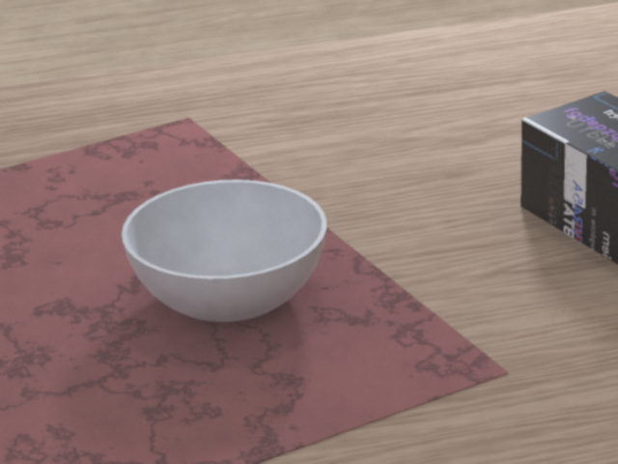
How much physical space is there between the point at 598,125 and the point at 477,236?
110mm

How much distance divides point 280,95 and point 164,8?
1.83m

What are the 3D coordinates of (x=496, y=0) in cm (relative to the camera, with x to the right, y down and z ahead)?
(30.7, -37.8, 338.0)

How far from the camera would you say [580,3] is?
335.6 cm

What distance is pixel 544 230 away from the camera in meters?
1.40

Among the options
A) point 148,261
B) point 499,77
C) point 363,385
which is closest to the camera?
point 363,385

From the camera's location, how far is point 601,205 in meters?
1.35

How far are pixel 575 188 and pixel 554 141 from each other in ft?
0.11

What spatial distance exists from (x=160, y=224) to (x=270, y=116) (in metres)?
0.25

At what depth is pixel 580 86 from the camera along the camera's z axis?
1601 mm

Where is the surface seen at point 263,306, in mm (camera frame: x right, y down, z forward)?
(-28, 46, 1283)

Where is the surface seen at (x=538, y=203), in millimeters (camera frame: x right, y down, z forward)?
(156, -19, 1412)

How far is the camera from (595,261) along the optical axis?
4.471 ft

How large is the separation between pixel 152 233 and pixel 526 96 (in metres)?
0.38

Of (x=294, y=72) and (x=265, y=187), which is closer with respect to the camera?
(x=265, y=187)

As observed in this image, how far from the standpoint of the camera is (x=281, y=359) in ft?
4.17

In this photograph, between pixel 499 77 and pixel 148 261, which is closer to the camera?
pixel 148 261

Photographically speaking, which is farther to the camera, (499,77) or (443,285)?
(499,77)

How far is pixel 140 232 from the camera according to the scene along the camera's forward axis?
1.34 m

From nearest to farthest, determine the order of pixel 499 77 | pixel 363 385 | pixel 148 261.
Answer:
1. pixel 363 385
2. pixel 148 261
3. pixel 499 77

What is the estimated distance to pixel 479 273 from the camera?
1.35 metres

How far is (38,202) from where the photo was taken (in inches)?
57.63

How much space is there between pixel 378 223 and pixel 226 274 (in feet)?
0.41
